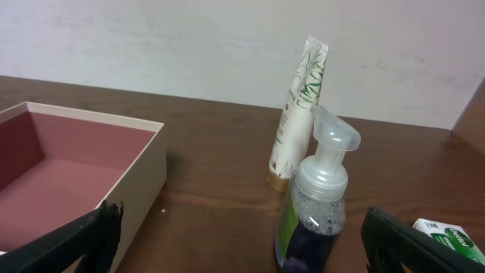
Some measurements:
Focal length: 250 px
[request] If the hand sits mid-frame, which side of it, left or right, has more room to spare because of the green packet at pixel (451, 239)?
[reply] left
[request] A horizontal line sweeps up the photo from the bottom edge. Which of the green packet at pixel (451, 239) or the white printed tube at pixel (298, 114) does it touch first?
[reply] the green packet
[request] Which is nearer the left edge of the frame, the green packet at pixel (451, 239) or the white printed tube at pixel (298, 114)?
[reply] the white printed tube
